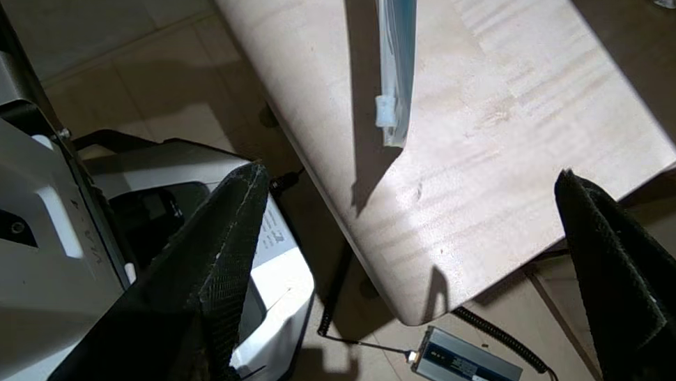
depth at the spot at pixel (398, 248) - 267 mm.
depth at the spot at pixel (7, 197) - 347 mm.
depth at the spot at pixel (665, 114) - 289 mm.
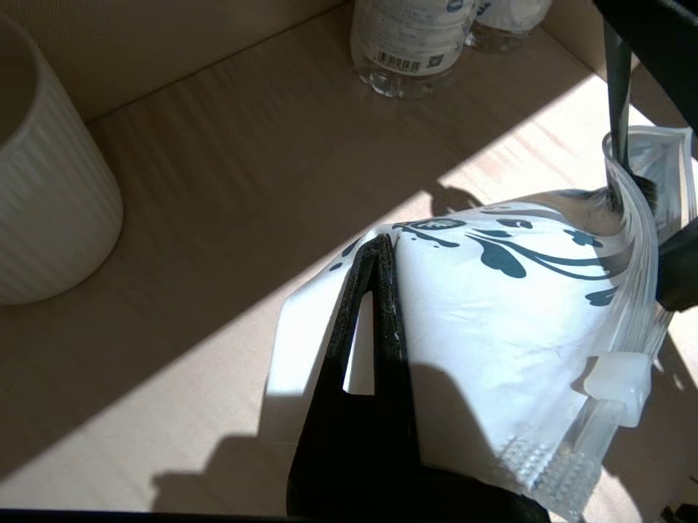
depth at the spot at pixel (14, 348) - 217 mm.
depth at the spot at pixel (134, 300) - 233 mm.
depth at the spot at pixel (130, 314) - 230 mm.
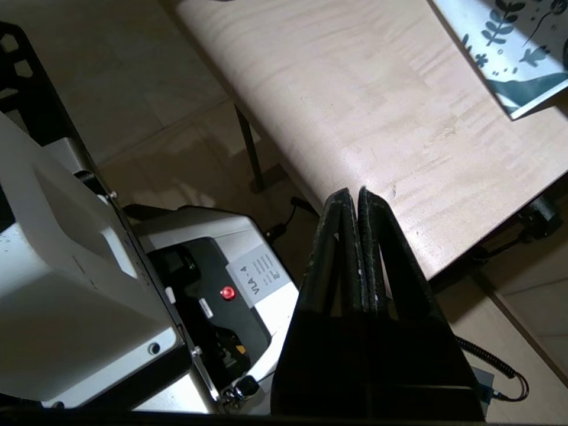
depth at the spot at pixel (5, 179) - 219 mm.
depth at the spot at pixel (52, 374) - 337 mm.
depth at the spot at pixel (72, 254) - 252 mm.
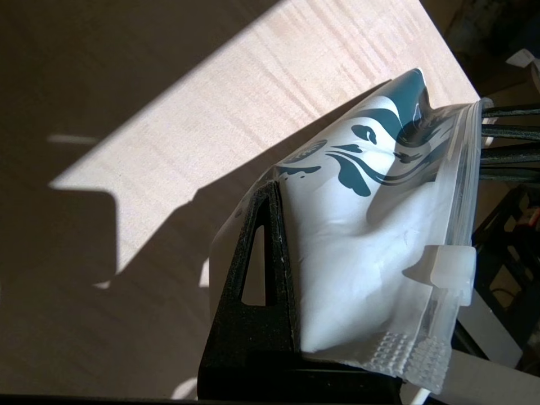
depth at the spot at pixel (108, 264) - 178 mm.
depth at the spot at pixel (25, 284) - 160 mm.
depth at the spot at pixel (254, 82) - 224 mm.
